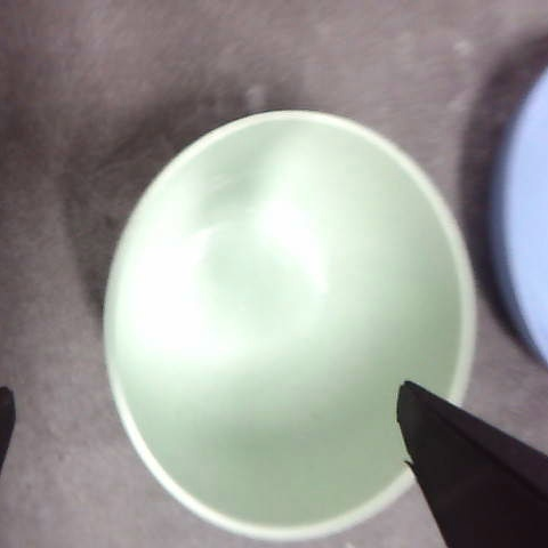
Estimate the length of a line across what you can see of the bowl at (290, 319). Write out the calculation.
True span ≈ 13.8 cm
Opposite edges: (179, 502), (394, 145)
Span in pixels = √((394 - 179)² + (502 - 145)²) = 417 px
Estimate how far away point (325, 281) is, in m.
0.224
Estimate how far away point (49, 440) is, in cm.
19.5
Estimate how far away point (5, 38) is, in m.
0.191
